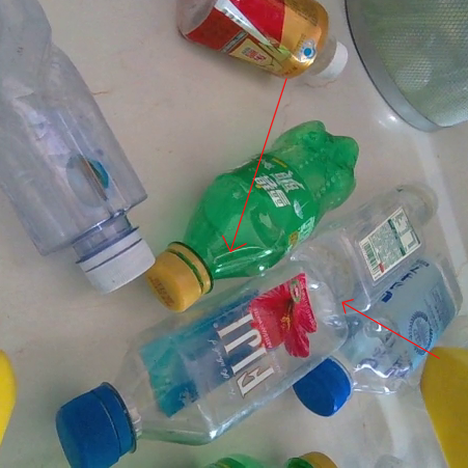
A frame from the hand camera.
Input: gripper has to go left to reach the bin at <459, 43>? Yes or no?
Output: No.
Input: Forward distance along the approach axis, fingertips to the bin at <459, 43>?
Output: Approximately 31.4 cm.
